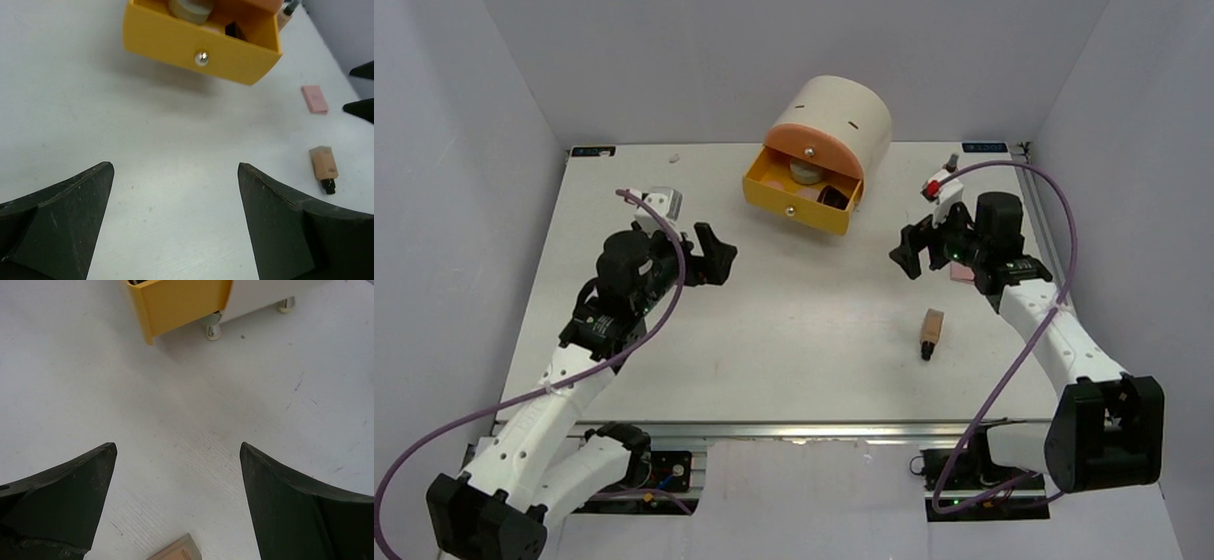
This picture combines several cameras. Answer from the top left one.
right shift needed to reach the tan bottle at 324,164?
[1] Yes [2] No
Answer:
1
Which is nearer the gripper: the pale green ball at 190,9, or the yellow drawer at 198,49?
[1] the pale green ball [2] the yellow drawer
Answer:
2
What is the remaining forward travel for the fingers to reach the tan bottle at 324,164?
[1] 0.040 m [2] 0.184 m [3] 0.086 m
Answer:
2
